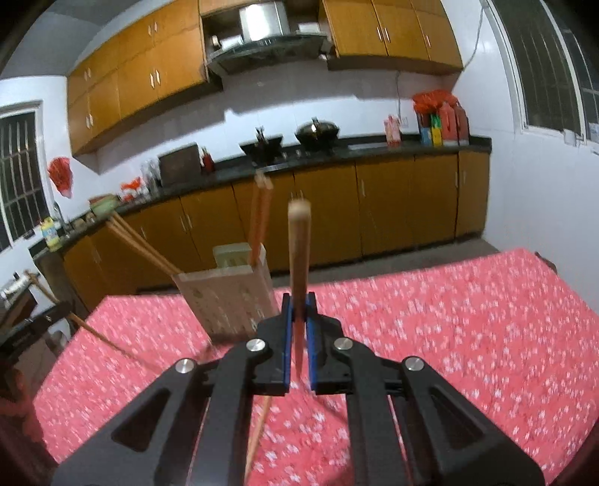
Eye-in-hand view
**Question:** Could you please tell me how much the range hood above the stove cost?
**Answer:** I'm sorry, but the photo can't tell me what the range hood cost.

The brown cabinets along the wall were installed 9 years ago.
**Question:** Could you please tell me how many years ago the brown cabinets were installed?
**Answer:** 9 years ago

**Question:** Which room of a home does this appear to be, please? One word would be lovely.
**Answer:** Kitchen

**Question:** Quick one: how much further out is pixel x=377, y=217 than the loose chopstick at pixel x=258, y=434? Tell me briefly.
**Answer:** 1.3 meters behind.

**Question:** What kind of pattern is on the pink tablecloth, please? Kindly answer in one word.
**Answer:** Floral

